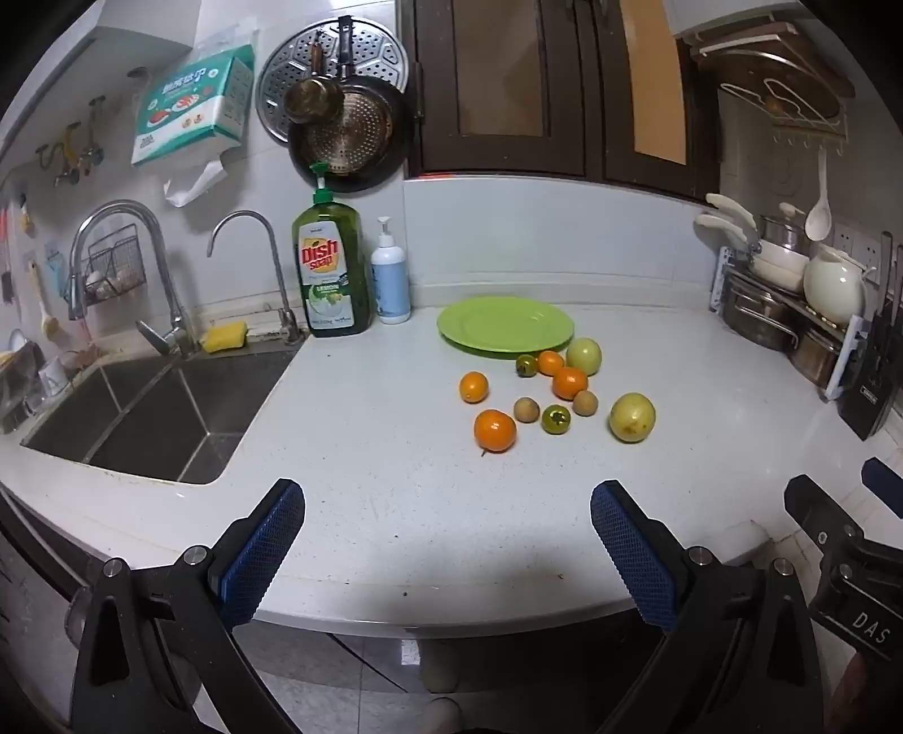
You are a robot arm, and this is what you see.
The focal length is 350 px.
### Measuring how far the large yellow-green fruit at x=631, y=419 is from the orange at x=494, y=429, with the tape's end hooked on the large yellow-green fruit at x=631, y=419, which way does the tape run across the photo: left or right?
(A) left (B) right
A

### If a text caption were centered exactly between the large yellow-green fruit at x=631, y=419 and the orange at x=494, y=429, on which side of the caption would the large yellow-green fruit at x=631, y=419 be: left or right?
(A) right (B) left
A

